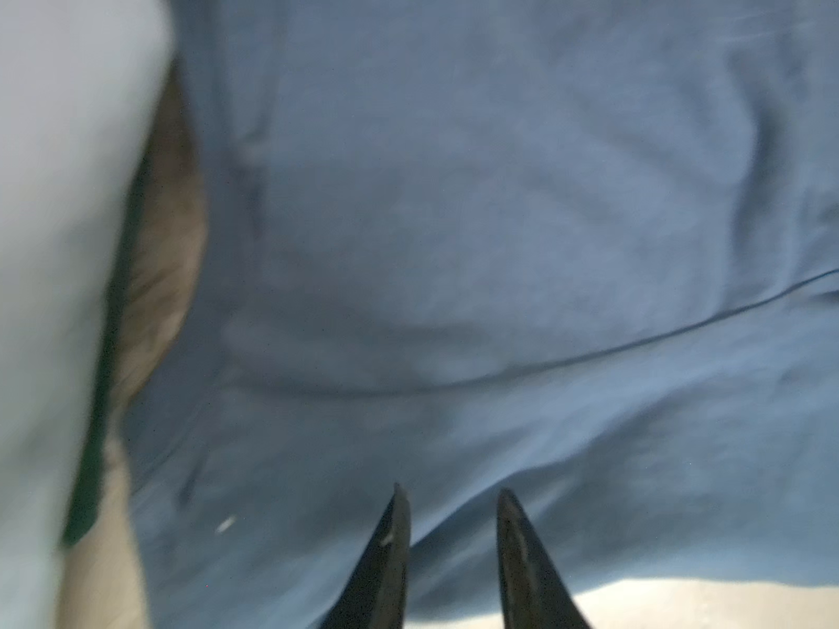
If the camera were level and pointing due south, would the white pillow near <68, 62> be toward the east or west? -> east
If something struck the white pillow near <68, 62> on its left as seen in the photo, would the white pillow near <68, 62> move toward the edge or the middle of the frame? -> the middle
